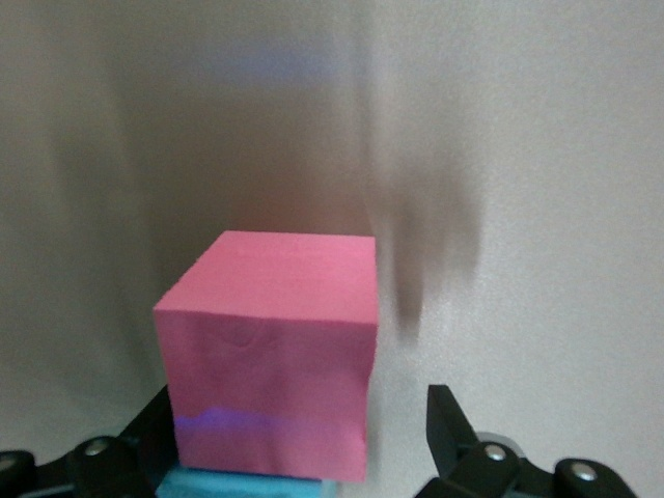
After the wrist spins the camera 360 degrees about its viewing axis, where does the light blue block at pixel (183, 482) appear, left or right?

Left

Taking the top-left corner as the origin, which would have the minimum y pixel coordinate, the light blue block at pixel (183, 482) or the pink block at pixel (268, 324)?

The pink block

